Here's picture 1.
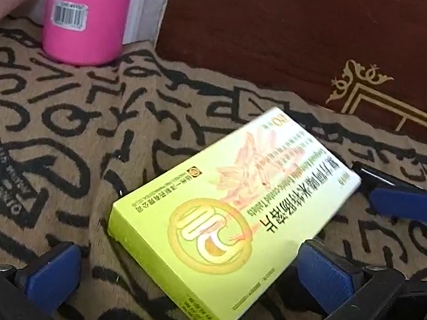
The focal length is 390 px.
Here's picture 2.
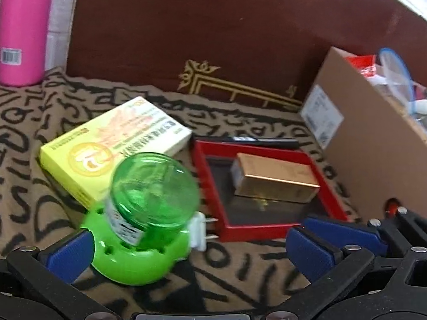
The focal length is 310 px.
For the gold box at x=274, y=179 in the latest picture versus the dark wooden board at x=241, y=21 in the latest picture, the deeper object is the dark wooden board.
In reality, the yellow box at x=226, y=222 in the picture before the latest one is 6.5 centimeters wide.
